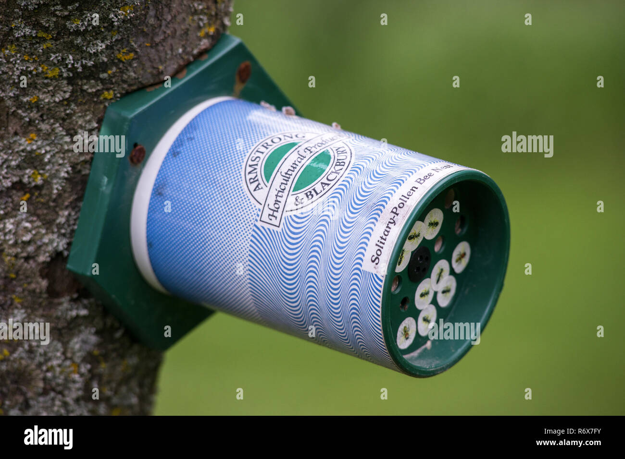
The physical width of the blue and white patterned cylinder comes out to 0.097 metres.
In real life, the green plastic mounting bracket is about 0.149 metres long.
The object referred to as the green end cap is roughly 0.103 metres long.
